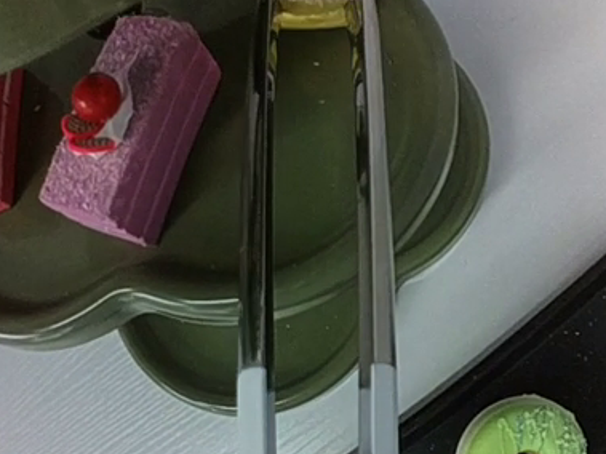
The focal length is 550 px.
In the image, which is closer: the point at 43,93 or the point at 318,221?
the point at 318,221

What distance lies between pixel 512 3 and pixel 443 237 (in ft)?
0.55

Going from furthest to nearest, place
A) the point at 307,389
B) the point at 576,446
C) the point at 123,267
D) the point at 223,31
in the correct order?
the point at 307,389 > the point at 576,446 > the point at 223,31 > the point at 123,267

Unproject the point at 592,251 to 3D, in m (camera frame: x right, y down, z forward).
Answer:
(0.160, 0.011, 0.276)

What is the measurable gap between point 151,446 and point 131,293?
18.1 centimetres

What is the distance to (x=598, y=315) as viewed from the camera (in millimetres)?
267

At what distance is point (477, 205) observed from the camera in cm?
28.4

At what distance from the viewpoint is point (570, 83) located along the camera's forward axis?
11.84 inches

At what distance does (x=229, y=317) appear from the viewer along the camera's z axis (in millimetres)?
155

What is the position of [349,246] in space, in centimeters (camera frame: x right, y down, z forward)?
(1.3, 0.6, 15.2)

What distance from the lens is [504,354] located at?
25.2 cm

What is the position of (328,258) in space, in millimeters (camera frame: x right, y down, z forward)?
(7, 9, 152)

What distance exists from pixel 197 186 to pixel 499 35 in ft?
0.77

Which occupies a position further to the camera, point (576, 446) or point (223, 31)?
point (576, 446)

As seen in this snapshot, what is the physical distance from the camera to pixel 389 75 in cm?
17.0

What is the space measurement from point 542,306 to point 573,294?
26mm

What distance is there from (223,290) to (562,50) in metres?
0.27

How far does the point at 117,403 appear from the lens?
0.31m

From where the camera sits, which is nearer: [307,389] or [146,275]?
[146,275]

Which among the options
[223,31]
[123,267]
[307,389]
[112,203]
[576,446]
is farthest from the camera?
[307,389]

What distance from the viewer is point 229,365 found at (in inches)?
11.53

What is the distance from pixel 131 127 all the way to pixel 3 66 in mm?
92

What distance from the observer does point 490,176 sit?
29.7 cm
